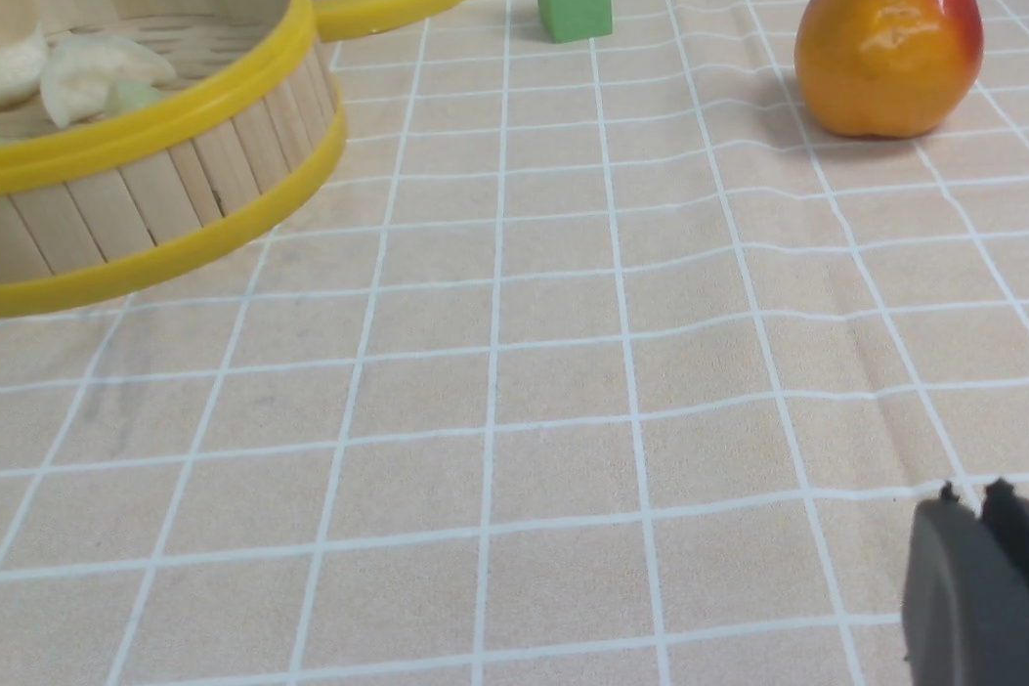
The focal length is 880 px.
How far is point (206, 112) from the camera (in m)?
0.344
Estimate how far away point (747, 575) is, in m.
0.249
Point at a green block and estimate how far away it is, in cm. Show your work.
Pixel: (578, 18)
Opposite edges: (539, 12), (611, 12)
Size in the image = 611 - 539 = 72 px
Actual size ≈ 4.1 cm
Depth = focal length · actual size / size in the image = 880 · 4.1 / 72 = 50.1 cm
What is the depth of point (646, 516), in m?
0.266
